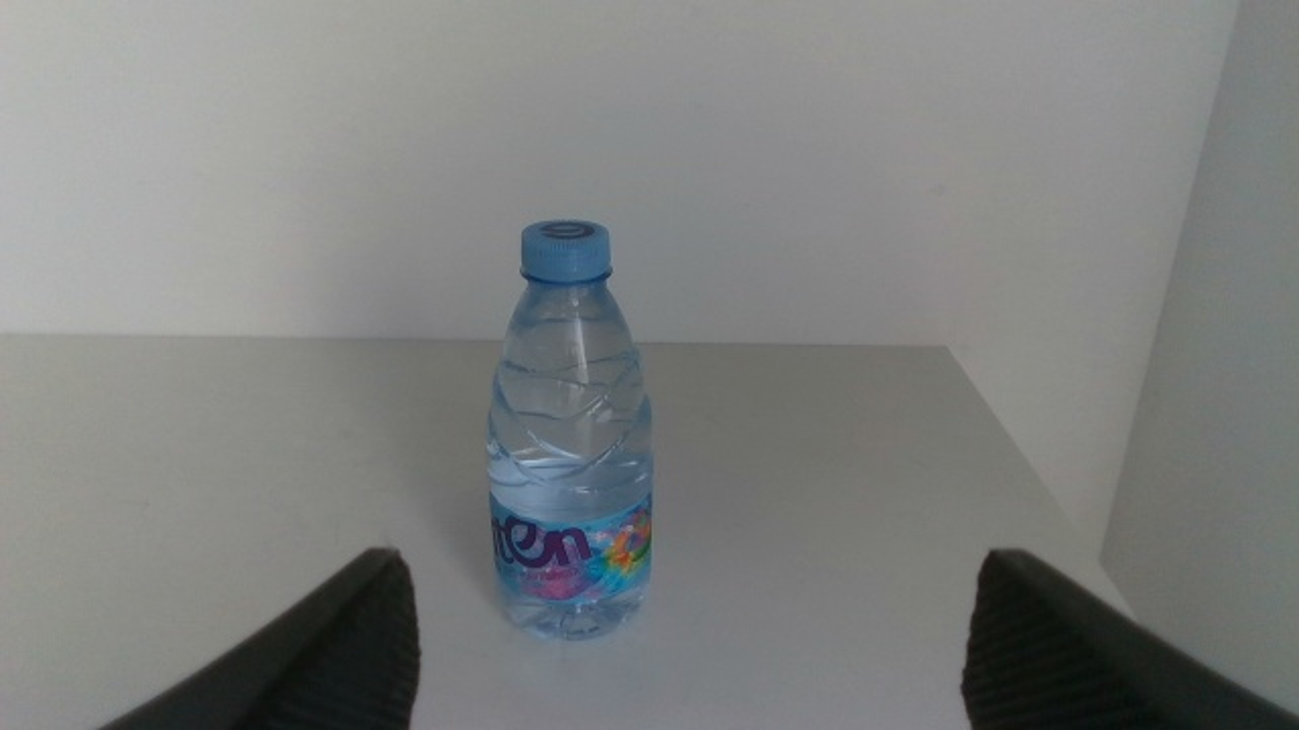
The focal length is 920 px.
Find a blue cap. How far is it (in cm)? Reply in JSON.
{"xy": [567, 254], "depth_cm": 32.0}
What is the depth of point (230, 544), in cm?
43.3
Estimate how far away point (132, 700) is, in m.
0.343
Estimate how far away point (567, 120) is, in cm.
59.5
